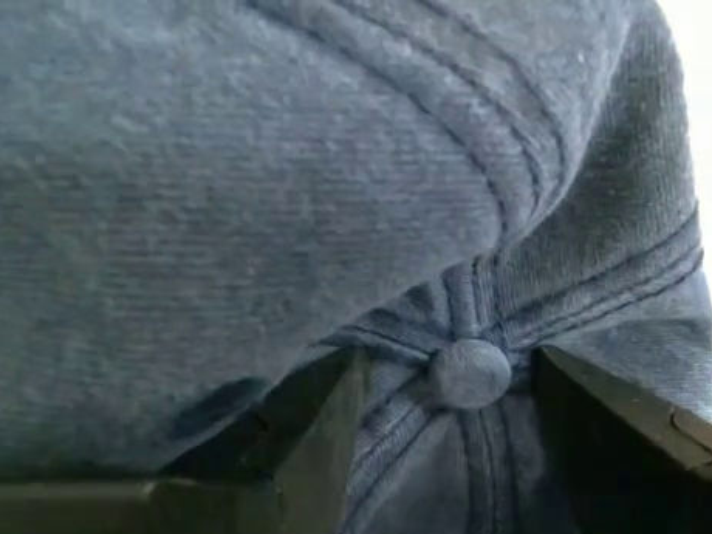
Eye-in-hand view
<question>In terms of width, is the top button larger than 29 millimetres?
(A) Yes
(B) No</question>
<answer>B</answer>
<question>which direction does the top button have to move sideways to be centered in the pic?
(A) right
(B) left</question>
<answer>B</answer>
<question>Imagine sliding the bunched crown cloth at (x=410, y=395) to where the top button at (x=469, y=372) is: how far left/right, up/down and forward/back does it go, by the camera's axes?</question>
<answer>12 millimetres to the right, 5 millimetres up and 3 millimetres back</answer>
